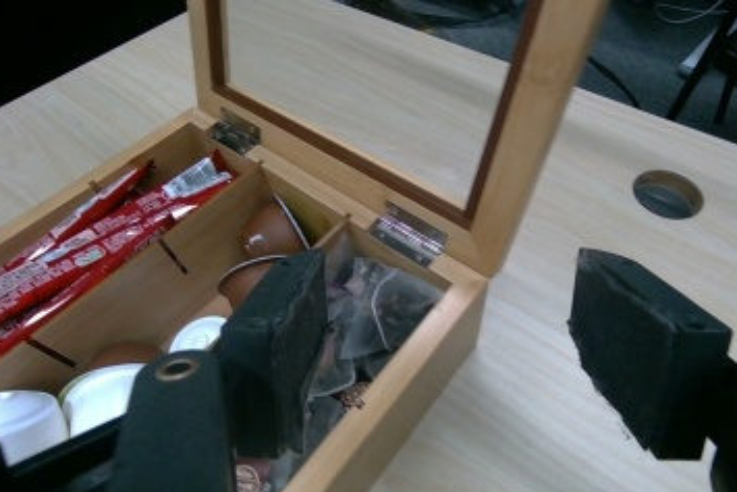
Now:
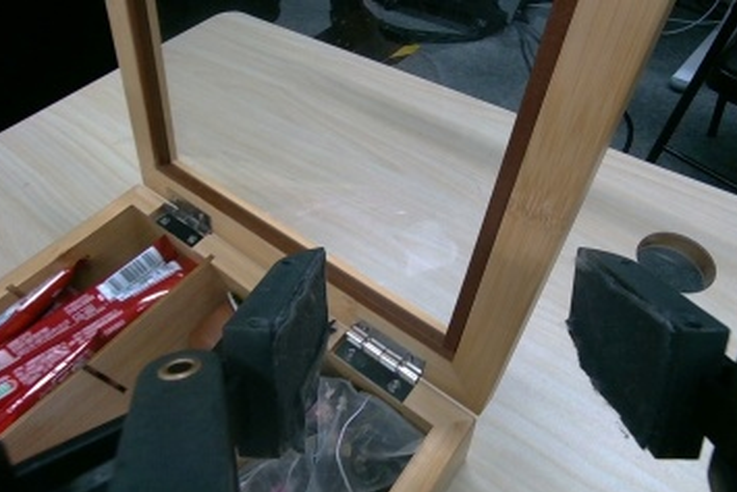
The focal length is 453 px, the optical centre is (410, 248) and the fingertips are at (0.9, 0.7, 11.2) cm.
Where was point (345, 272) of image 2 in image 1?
[380, 167]
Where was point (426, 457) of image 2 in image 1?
[446, 305]
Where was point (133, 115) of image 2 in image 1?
[196, 43]
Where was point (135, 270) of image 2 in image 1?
[194, 176]
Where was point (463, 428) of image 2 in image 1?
[478, 286]
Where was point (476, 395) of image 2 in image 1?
[488, 261]
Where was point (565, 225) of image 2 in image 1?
[563, 88]
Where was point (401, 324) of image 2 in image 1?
[428, 203]
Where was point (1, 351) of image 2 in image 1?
[87, 230]
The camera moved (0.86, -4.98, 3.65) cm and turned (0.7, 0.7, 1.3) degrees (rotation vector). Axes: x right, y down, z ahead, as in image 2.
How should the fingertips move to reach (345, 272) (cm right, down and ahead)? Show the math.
Same point in image 1: (380, 167)
Lens distortion: small
Without the rotation = (380, 167) rotated by (-0.7, -0.7, -1.3) degrees = (373, 173)
Disparity in y = 173 - 272 = -99 px
Pixels from centre = 173 - 248 = -75 px
Depth = (focal length × move down - pixels from centre × move ahead) / disparity = (453 × (-4.98) - (-75) × 3.65) / (-99) = (-2255.94 - (-273.75)) / (-99) = -1982.19 / (-99) = 20.0 cm
Right of the camera = (x - centre x) × depth / focal length = (345 - 410) × 20.0 / 453 = -2.9 cm
Down from the camera = (y - centre y) × depth / focal length = (272 - 248) × 20.0 / 453 = 1.1 cm
Offset = (right, down, depth) - fingertips = (-2.9, 1.1, 20.0) - (0.9, 0.7, 11.2) = (-3.8, 0.4, 8.8) cm
Between the fingers? no
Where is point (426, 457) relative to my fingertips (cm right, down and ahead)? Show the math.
Same point in image 1: (446, 305)
Lens distortion: small
Without the rotation = (446, 305) rotated by (-0.7, -0.7, -1.3) degrees = (442, 310)
Disparity in y = 310 - 457 = -147 px
Pixels from centre = 310 - 248 = 62 px
Depth = (focal length × move down - pixels from centre × move ahead) / disparity = (453 × (-4.98) - 62 × 3.65) / (-147) = (-2255.94 - 226.3) / (-147) = -2482.24 / (-147) = 16.9 cm
Right of the camera = (x - centre x) × depth / focal length = (426 - 410) × 16.9 / 453 = 0.6 cm
Down from the camera = (y - centre y) × depth / focal length = (457 - 248) × 16.9 / 453 = 7.8 cm
Offset = (right, down, depth) - fingertips = (0.6, 7.8, 16.9) - (0.9, 0.7, 11.2) = (-0.3, 7.1, 5.7) cm
Between the fingers? no
